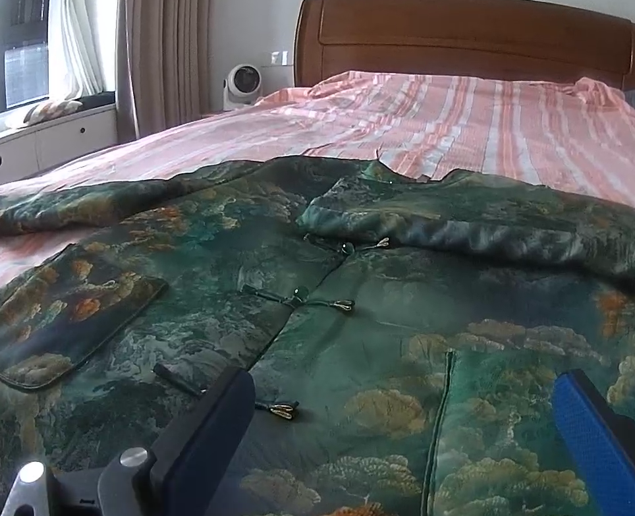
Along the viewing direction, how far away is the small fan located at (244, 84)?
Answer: 228 centimetres
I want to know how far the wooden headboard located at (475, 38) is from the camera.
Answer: 163 centimetres
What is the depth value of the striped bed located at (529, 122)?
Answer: 127 centimetres
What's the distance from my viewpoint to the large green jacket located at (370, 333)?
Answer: 22 centimetres
